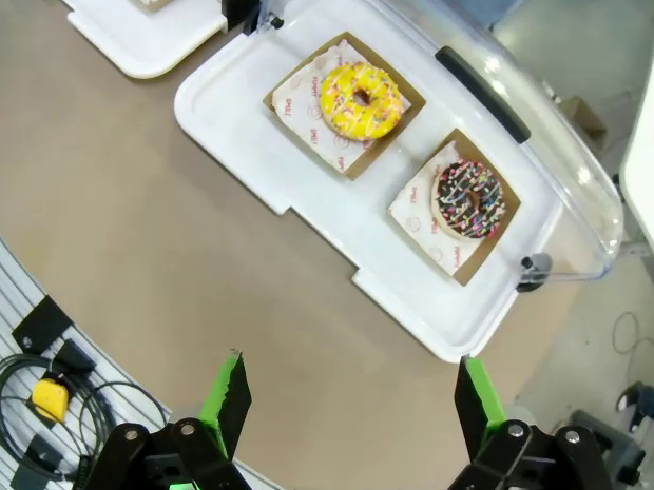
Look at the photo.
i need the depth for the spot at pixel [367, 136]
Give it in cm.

41

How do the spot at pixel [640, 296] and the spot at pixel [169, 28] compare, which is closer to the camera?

spot at pixel [169, 28]

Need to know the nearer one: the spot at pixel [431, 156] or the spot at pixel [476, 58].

spot at pixel [476, 58]

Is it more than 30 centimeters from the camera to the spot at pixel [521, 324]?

yes

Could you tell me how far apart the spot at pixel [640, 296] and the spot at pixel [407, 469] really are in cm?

191

